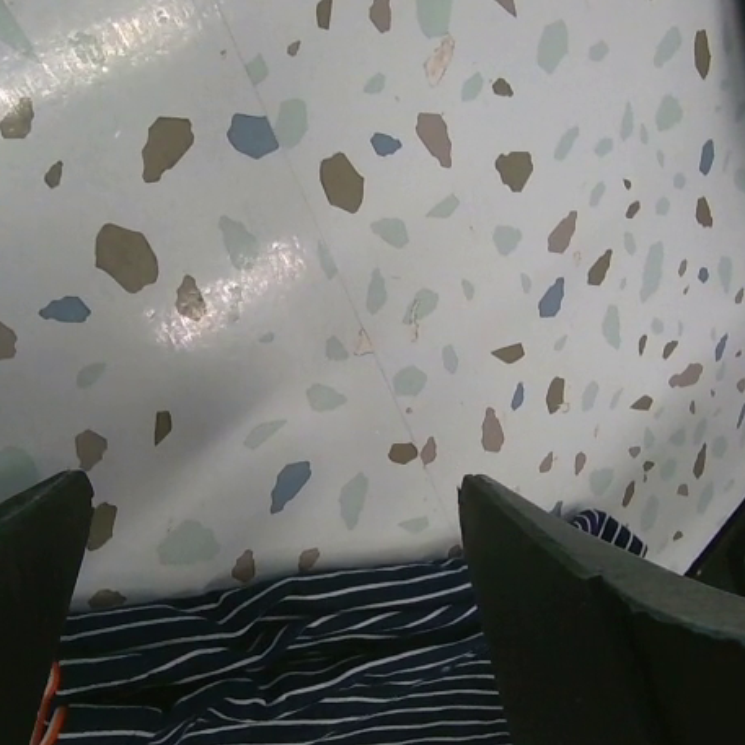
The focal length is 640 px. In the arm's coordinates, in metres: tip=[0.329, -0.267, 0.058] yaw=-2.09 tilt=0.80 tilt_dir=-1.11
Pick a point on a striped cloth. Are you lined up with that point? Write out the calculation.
Striped cloth: pixel (343, 667)
Going straight down, the gripper lands at: (200, 435)
Offset right in the image ≈ 0.036 m
Offset up in the image ≈ -0.076 m
Image right, in the arm's axes = (cos(yaw), sin(yaw)) = (cos(-2.09), sin(-2.09)) = (-0.496, -0.868)
Image up, in the arm's axes = (-sin(yaw), cos(yaw)) = (0.868, -0.496)
Move = offset right × image right + offset up × image up = 0.036 × (-0.496, -0.868) + (-0.076) × (0.868, -0.496) = (-0.084, 0.006) m
Target = tip + move = (0.329, -0.267) + (-0.084, 0.006) = (0.245, -0.261) m
Distance to move = √((-0.084)² + 0.006²) = 0.084 m
Lined up (within 0.02 m)? 0.084 ≥ 0.02, so no
